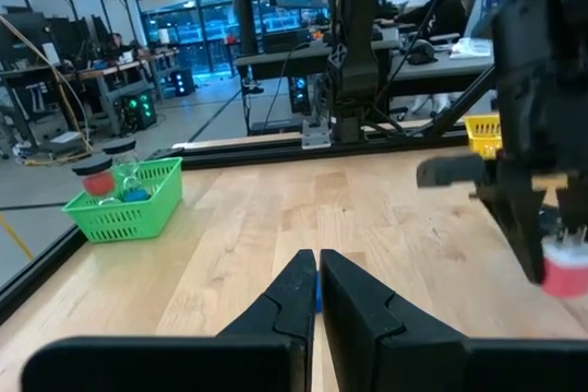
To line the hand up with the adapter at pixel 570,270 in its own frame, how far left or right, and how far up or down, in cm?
You'd move 18.8 cm to the right and 7.2 cm down.
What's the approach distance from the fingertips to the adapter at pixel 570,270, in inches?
Close to 4.4 in.
